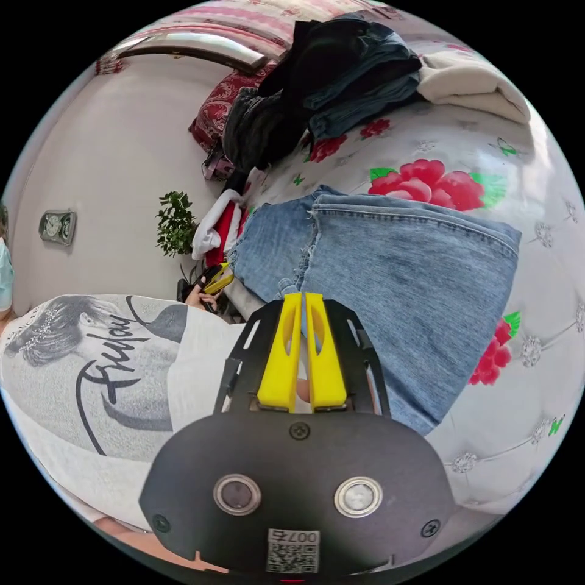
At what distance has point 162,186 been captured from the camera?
91.6 cm

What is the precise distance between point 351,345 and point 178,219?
1.131 metres

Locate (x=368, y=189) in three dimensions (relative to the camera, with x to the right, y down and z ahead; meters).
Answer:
(0.125, -0.189, 0.248)

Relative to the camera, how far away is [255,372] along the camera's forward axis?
6.9cm

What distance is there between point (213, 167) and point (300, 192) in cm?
108.0

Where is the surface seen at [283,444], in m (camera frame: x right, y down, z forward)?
(-0.004, 0.043, 0.041)

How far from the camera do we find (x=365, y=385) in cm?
6.2

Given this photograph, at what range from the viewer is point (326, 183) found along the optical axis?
1.098 feet

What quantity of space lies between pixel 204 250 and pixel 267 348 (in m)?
0.710

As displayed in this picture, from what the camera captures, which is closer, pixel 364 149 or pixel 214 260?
pixel 364 149

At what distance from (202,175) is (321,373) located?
5.420ft

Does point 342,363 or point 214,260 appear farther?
point 214,260

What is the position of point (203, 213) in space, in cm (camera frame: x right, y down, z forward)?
(-75.4, -69.4, 118.7)

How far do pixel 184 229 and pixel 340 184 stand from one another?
0.895 meters

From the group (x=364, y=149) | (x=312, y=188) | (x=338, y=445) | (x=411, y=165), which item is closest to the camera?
(x=338, y=445)

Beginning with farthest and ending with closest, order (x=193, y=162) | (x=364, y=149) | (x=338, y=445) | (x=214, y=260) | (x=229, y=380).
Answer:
(x=193, y=162) > (x=214, y=260) > (x=364, y=149) > (x=229, y=380) > (x=338, y=445)

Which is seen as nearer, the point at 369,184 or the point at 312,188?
the point at 369,184

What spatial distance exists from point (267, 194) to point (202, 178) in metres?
1.038

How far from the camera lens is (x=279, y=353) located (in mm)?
78

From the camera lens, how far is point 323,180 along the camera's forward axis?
345 millimetres

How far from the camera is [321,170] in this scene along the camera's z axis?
358 millimetres

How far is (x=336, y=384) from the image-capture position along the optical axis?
0.064 m

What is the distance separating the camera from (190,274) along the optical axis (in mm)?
1107
